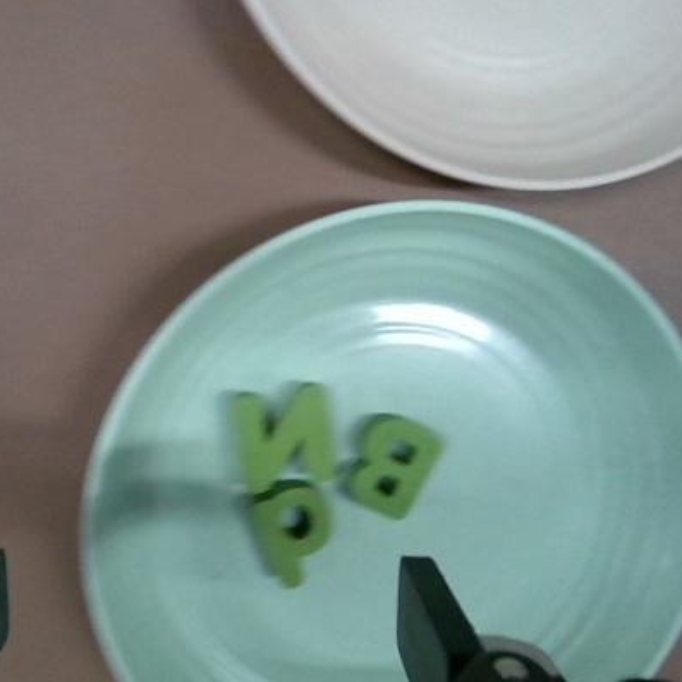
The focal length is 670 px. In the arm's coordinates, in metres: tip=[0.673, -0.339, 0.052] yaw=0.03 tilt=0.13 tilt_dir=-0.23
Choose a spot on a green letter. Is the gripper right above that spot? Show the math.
Green letter: at (390, 473)
Where the gripper would land: (194, 512)
Error right in the image ≈ 0.062 m
Error up in the image ≈ 0.011 m
Image right, in the arm's axes = (cos(yaw), sin(yaw)) = (cos(0.03), sin(0.03)) = (1.000, 0.030)
Image up, in the arm's axes = (-sin(yaw), cos(yaw)) = (-0.030, 1.000)
Move = error right · image right + error up · image up = 0.062 · (1.000, 0.030) + 0.011 · (-0.030, 1.000) = (0.062, 0.013) m
Target = tip + move = (0.673, -0.339) + (0.062, 0.013) = (0.735, -0.326) m
Length of the move = √(0.062² + 0.013²) = 0.063 m
Lined up (within 0.02 m)? 0.063 ≥ 0.02, so no
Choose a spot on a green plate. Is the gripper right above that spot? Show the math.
Green plate: at (471, 320)
Where the gripper would land: (194, 512)
Error right in the image ≈ 0.091 m
Error up in the image ≈ 0.058 m
Image right, in the arm's axes = (cos(yaw), sin(yaw)) = (cos(0.03), sin(0.03)) = (1.000, 0.030)
Image up, in the arm's axes = (-sin(yaw), cos(yaw)) = (-0.030, 1.000)
Move = error right · image right + error up · image up = 0.091 · (1.000, 0.030) + 0.058 · (-0.030, 1.000) = (0.089, 0.061) m
Target = tip + move = (0.673, -0.339) + (0.089, 0.061) = (0.762, -0.278) m
Length of the move = √(0.089² + 0.061²) = 0.108 m
Lined up (within 0.02 m)? 0.108 ≥ 0.02, so no
